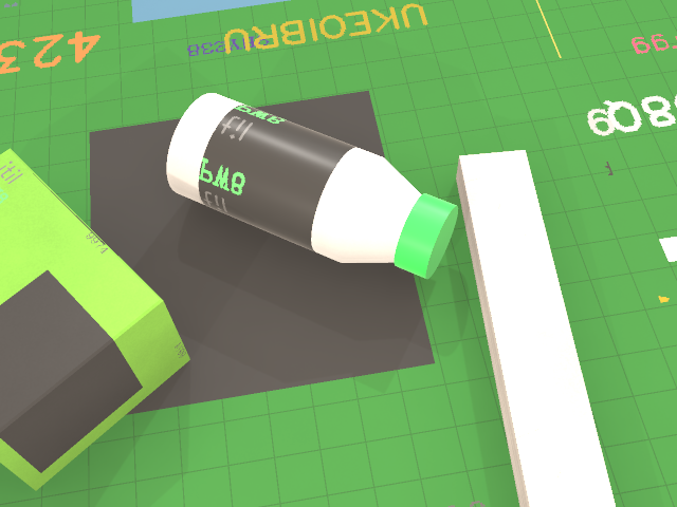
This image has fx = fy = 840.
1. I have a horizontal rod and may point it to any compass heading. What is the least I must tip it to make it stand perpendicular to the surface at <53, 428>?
~0 deg
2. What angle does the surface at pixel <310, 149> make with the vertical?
~81 deg
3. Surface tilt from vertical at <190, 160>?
~41 deg
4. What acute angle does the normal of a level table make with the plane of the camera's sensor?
~59 deg
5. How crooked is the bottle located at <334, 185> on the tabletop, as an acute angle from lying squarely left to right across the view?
~27 deg
